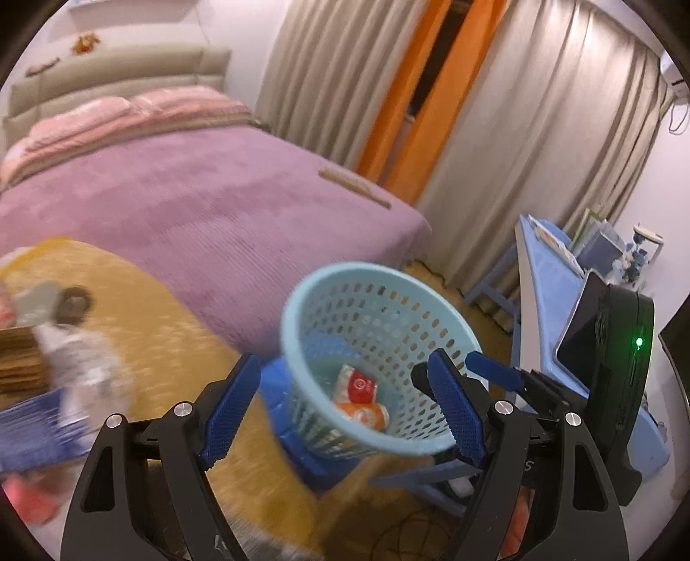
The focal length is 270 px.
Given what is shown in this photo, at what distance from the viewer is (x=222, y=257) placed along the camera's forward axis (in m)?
0.536

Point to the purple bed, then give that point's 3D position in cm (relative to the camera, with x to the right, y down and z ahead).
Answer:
[193,193], at (-46.6, -28.5, 68.5)

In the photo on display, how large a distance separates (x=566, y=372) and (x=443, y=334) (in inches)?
9.00

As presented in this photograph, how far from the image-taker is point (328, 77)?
1570mm

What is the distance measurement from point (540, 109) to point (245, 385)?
1827 millimetres

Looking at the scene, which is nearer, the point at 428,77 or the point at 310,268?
the point at 310,268

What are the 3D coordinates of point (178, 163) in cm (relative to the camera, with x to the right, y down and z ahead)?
(-66.0, -48.8, 81.6)

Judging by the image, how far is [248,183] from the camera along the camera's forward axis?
2.735 feet

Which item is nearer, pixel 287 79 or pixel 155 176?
pixel 155 176

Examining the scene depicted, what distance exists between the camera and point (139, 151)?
0.816 m

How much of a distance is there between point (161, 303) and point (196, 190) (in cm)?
67.7

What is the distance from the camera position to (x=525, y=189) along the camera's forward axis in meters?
1.258

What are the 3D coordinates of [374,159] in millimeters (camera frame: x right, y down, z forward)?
(207, -892, 1705)

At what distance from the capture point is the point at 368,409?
41.6cm

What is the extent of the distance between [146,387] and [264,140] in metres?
1.509

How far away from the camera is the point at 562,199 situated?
1.127 metres

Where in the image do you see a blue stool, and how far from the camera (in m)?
(319, 466), 0.374 m

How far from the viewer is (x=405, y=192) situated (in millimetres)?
1704

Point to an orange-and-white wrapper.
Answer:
[367,415]

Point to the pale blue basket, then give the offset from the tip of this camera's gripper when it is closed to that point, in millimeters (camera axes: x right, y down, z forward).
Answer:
[302,297], offset (-48, -23, 160)
